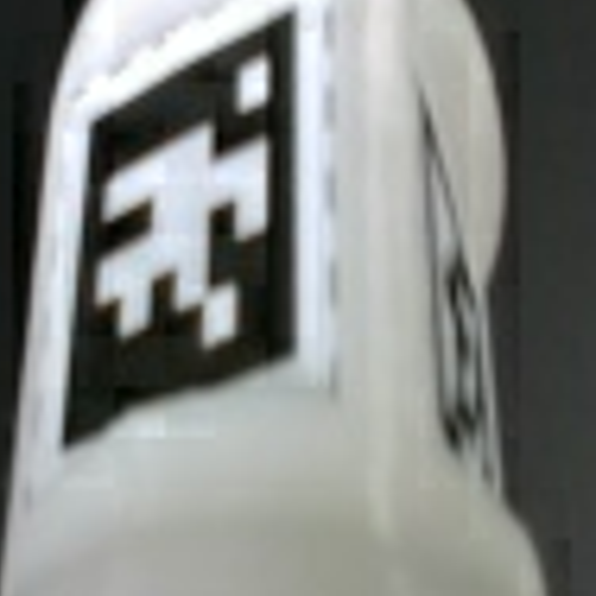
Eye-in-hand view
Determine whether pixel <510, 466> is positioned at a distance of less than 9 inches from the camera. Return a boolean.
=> True
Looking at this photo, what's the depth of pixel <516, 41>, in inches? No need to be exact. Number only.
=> 7
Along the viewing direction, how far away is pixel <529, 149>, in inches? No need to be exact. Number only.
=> 7
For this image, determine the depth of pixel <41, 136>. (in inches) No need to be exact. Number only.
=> 6
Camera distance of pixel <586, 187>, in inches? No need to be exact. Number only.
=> 7
